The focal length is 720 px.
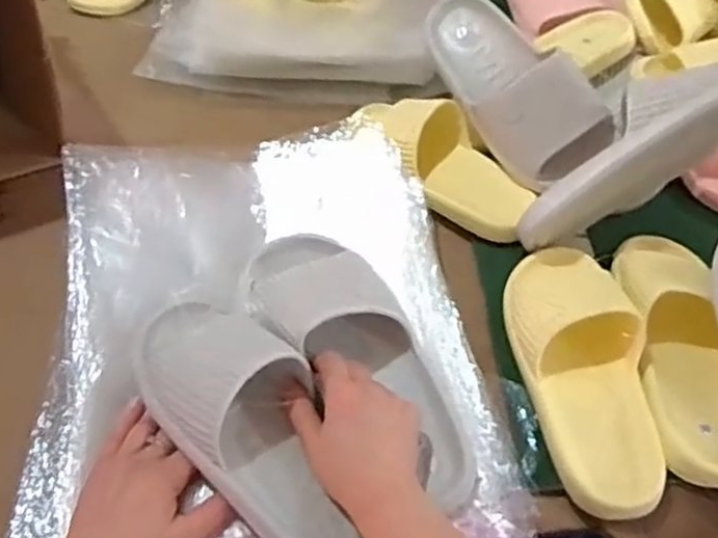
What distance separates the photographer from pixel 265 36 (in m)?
0.91

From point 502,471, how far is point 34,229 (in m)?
0.50

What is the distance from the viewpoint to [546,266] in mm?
685

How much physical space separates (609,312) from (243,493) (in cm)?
33.9

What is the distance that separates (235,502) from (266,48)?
0.58m

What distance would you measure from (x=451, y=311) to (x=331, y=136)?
0.22m

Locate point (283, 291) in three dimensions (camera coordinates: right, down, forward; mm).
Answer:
(-62, 19, 594)

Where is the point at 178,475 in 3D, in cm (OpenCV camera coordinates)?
(-13.1, 15.0, 52.1)

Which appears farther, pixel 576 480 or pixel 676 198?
pixel 676 198

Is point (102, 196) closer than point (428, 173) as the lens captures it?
Yes

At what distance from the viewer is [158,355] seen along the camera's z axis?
1.841 feet

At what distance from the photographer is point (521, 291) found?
665mm

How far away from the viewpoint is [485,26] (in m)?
0.82

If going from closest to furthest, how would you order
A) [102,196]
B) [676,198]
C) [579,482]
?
[579,482], [102,196], [676,198]

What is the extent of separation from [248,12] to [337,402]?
59.6 cm

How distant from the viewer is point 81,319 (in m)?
0.60

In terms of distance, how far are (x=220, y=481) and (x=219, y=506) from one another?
0.84 inches

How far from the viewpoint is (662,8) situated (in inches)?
34.98

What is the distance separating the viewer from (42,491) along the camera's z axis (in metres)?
0.55

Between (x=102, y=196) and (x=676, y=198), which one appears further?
(x=676, y=198)

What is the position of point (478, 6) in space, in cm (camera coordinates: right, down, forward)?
(13.6, -29.7, 82.4)

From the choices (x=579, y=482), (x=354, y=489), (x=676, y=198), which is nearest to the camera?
(x=354, y=489)

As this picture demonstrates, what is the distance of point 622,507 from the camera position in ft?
1.79
